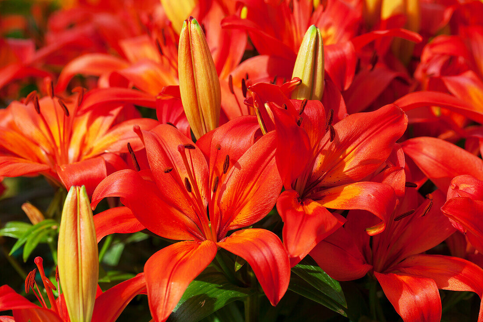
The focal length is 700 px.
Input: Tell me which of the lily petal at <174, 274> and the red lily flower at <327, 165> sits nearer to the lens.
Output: The lily petal.
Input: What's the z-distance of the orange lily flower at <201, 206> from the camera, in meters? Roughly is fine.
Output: Approx. 0.48 meters.
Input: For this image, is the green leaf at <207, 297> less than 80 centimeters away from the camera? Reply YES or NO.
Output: YES.
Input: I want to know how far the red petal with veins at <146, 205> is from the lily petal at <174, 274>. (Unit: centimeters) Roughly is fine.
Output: Approx. 5 centimeters.
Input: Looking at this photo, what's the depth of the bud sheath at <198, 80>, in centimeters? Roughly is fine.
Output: Approx. 48 centimeters.
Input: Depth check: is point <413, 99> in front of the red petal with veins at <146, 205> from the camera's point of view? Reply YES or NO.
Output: NO.
